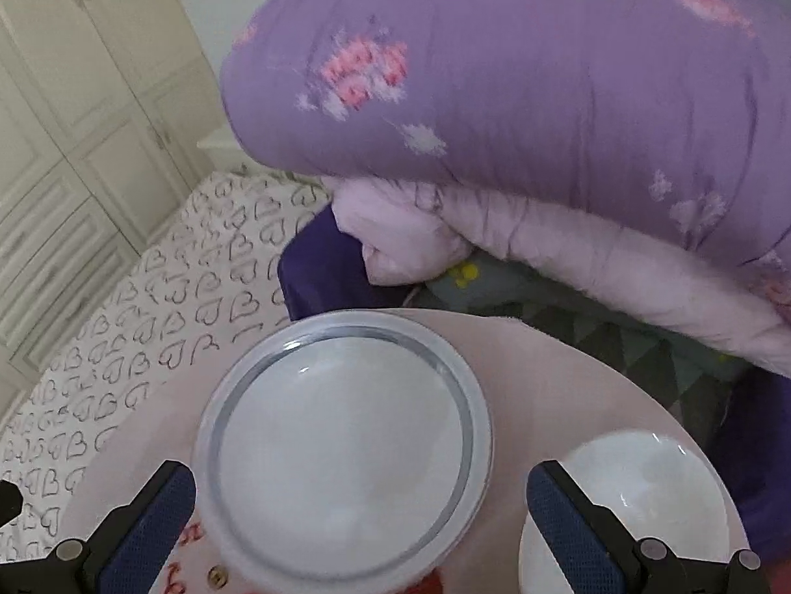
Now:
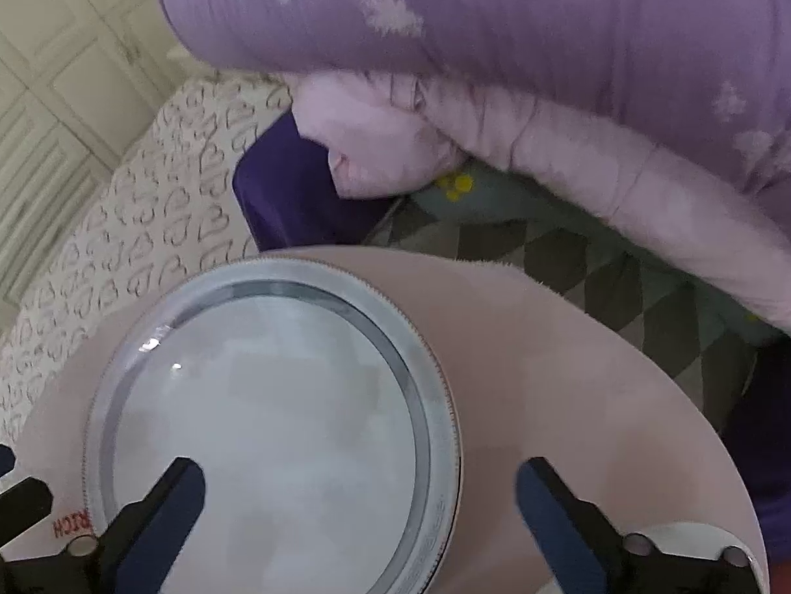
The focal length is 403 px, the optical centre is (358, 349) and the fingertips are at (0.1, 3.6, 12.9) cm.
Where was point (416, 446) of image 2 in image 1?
[462, 430]
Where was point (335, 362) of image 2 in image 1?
[394, 380]
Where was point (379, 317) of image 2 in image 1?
[428, 342]
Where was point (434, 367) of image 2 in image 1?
[472, 375]
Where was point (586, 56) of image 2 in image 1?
[559, 165]
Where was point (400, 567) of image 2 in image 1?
[448, 516]
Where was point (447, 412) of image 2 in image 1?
[484, 407]
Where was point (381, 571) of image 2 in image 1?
[433, 522]
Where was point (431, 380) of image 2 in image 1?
[471, 384]
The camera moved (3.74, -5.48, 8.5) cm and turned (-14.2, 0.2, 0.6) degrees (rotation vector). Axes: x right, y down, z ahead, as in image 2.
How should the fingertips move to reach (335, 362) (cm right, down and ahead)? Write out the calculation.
In image 1: (394, 380)
Lens distortion: small
Without the rotation = (394, 380) rotated by (14.2, -0.2, -0.6) degrees = (393, 279)
Parallax in y = 279 - 362 = -83 px
Pixels from centre = 279 - 349 = -70 px
Depth = (focal length × move down - pixels from centre × move ahead) / parallax = (403 × (-5.48) - (-70) × 8.5) / (-83) = (-2208.44 - (-595)) / (-83) = -1613.44 / (-83) = 19.4 cm
Right of the camera = (x - centre x) × depth / focal length = (335 - 358) × 19.4 / 403 = -1.1 cm
Down from the camera = (y - centre y) × depth / focal length = (362 - 349) × 19.4 / 403 = 0.6 cm
Offset = (right, down, depth) - fingertips = (-1.1, 0.6, 19.4) - (0.1, 3.6, 12.9) = (-1.2, -3.0, 6.5) cm
Between the fingers? no
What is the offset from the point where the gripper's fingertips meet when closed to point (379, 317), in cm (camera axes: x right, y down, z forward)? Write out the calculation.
In image 1: (428, 342)
Lens distortion: small
Without the rotation = (428, 342) rotated by (14.2, -0.2, -0.6) degrees = (428, 239)
Parallax in y = 239 - 317 = -78 px
Pixels from centre = 239 - 349 = -110 px
Depth = (focal length × move down - pixels from centre × move ahead) / parallax = (403 × (-5.48) - (-110) × 8.5) / (-78) = (-2208.44 - (-935)) / (-78) = -1273.44 / (-78) = 16.3 cm
Right of the camera = (x - centre x) × depth / focal length = (379 - 358) × 16.3 / 403 = 0.8 cm
Down from the camera = (y - centre y) × depth / focal length = (317 - 349) × 16.3 / 403 = -1.3 cm
Offset = (right, down, depth) - fingertips = (0.8, -1.3, 16.3) - (0.1, 3.6, 12.9) = (0.7, -4.9, 3.4) cm
Between the fingers? no
